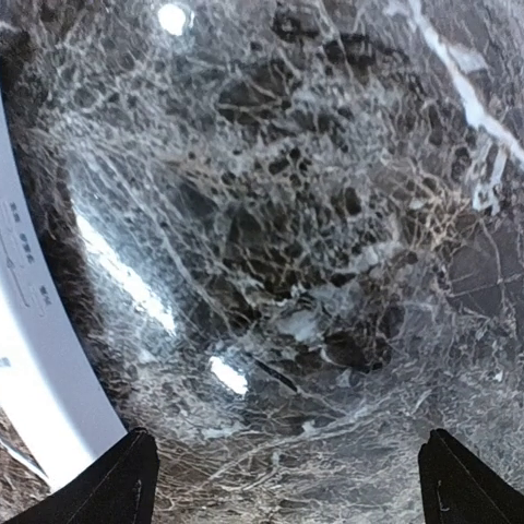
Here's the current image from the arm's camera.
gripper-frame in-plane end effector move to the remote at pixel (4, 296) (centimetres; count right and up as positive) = (-8, 4)
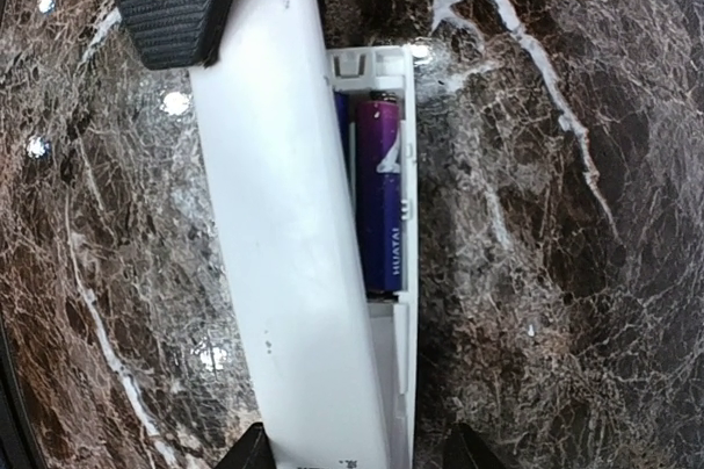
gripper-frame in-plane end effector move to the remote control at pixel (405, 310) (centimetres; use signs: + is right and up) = (1, 4)
